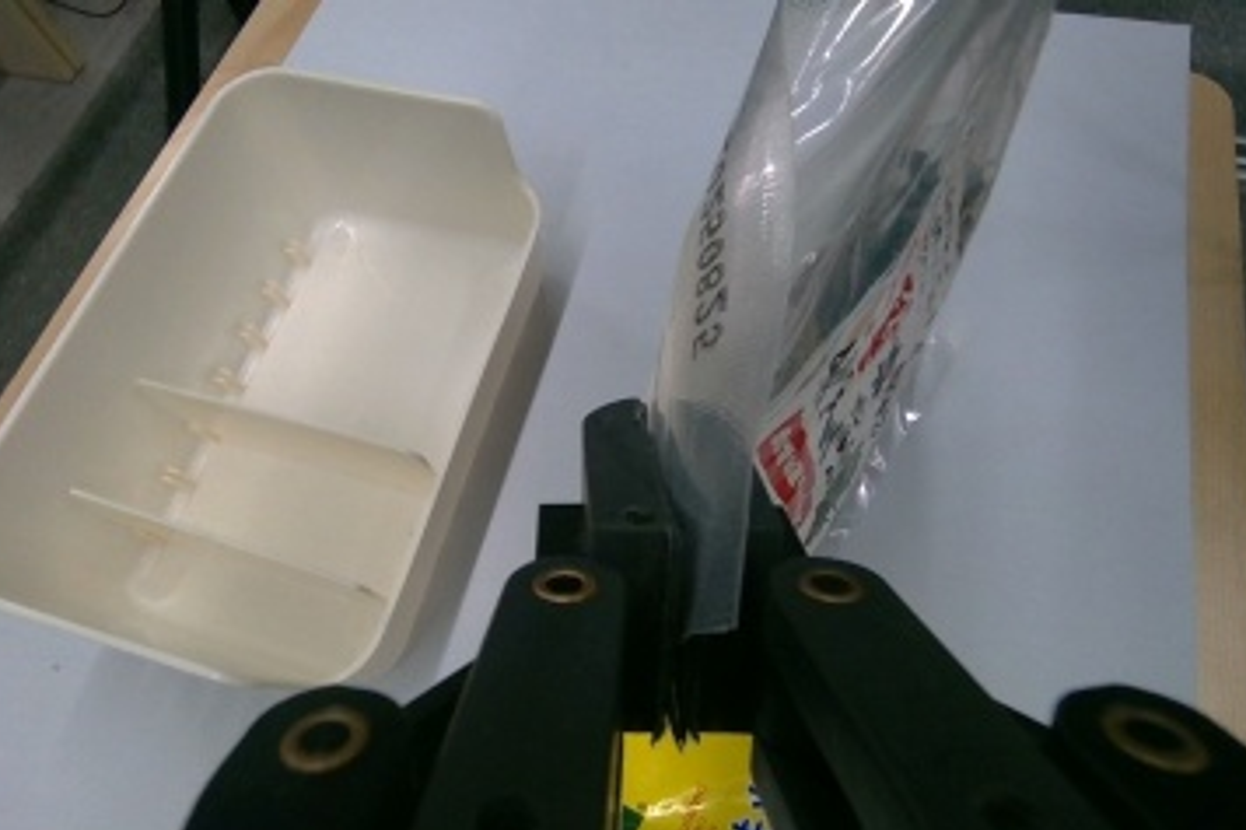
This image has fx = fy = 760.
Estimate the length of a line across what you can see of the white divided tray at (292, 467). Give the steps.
True size ≈ 15.4 cm
Opposite edges: (81, 303), (476, 435)
Apparent size = √((476 - 81)² + (435 - 303)²) = 416 px
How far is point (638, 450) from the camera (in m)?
0.102
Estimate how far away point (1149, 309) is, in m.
0.337
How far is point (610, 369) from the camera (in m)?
0.351
